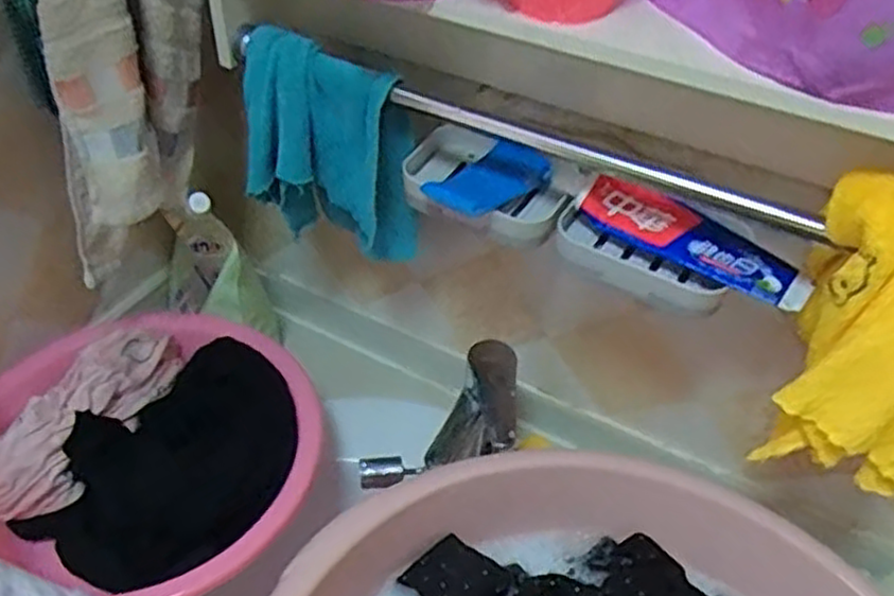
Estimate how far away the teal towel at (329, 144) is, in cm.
64.5
